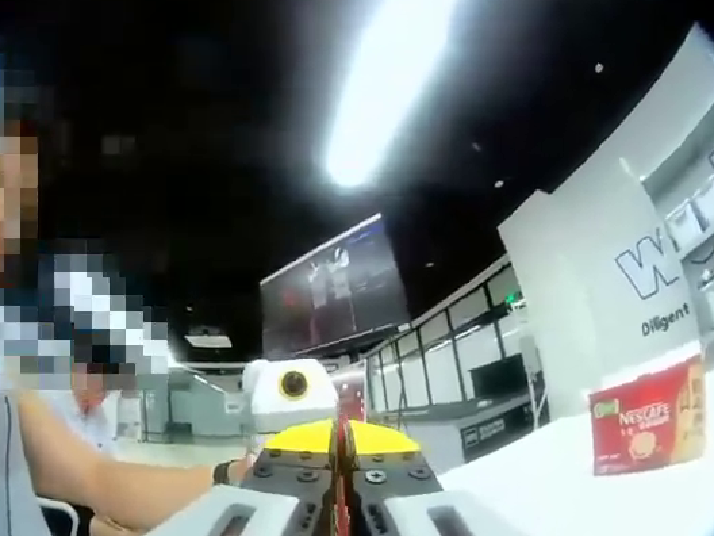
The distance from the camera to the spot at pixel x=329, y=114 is 1.76 metres.
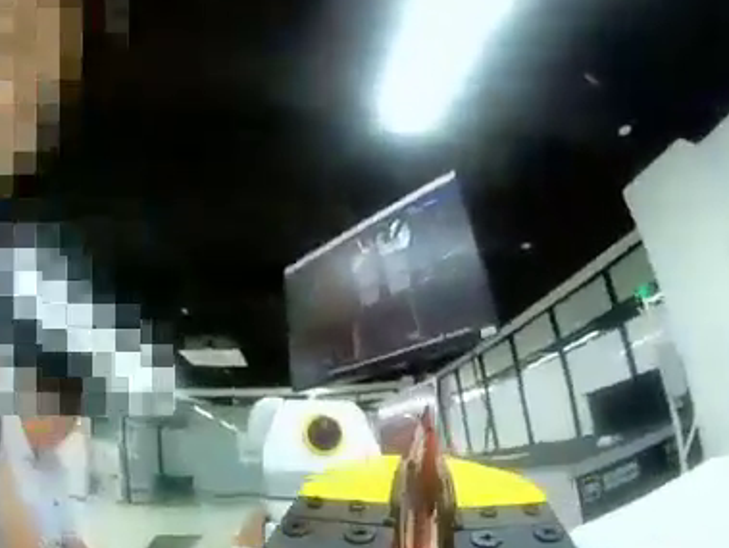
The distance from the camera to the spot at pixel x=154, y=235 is 2.94 metres.
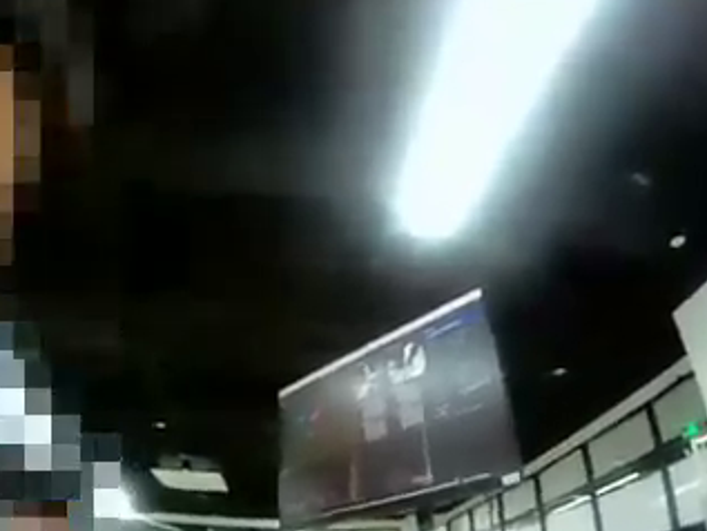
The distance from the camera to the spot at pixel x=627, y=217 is 2.20 metres.
